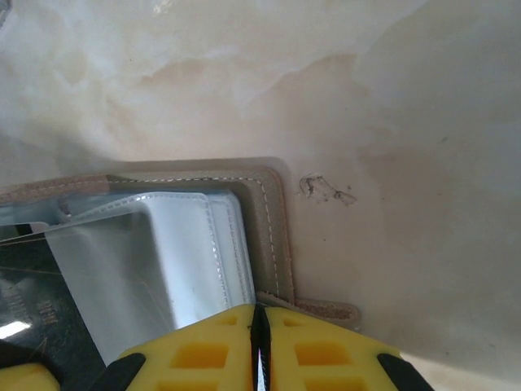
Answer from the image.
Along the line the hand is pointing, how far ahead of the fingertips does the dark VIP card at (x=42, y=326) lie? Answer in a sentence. Depth-wise, along the approach, the dark VIP card at (x=42, y=326) lies in front of the fingers by 0.9 inches.
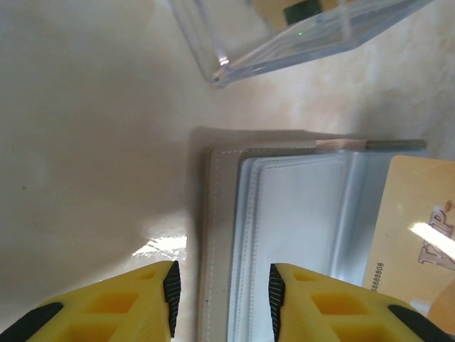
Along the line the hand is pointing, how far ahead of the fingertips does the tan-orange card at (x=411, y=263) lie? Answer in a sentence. Depth-wise, along the approach, the tan-orange card at (x=411, y=263) lies in front of the fingers by 1.3 inches.
